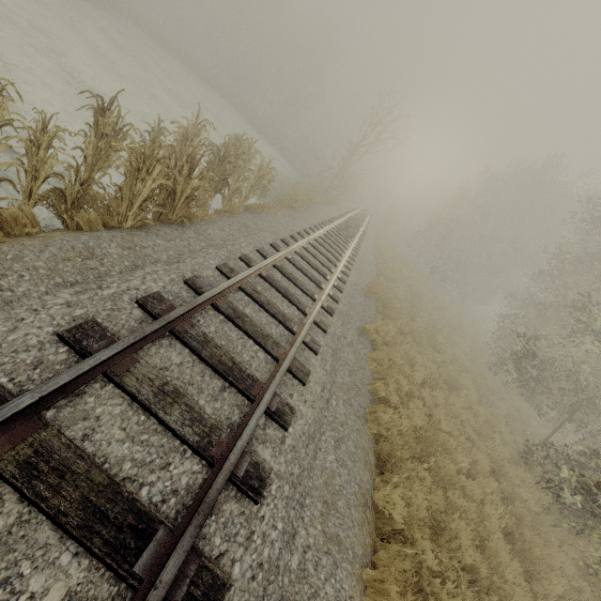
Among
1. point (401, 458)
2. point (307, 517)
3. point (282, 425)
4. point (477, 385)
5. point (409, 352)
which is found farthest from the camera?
point (477, 385)

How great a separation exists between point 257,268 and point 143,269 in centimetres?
227

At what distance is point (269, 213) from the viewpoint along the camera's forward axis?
11.3m

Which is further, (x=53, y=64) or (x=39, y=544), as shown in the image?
(x=53, y=64)

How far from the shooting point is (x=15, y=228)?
398 centimetres

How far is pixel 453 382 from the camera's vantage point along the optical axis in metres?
11.4

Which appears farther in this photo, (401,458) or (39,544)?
(401,458)

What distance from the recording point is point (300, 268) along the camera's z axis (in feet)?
27.6

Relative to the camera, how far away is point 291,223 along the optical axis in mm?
12234

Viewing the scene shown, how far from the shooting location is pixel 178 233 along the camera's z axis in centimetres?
595

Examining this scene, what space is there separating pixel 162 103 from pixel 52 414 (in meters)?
18.4

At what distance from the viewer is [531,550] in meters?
5.88

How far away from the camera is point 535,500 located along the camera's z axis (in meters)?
7.66

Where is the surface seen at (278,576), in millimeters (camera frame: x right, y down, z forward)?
(-197, 2461, 2684)

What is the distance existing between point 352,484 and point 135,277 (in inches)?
162

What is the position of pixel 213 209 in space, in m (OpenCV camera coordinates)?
(-2.65, -2.76, 9.16)

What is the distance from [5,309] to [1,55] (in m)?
10.2

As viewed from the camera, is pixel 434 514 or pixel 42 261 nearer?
pixel 42 261

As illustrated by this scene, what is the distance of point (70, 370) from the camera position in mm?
2477

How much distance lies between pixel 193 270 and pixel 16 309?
2.44m

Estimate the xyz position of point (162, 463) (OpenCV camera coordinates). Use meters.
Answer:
(-1.21, 1.43, 2.64)

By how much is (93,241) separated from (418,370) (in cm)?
943

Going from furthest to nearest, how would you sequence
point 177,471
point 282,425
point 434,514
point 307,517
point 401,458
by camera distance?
1. point 401,458
2. point 434,514
3. point 282,425
4. point 307,517
5. point 177,471
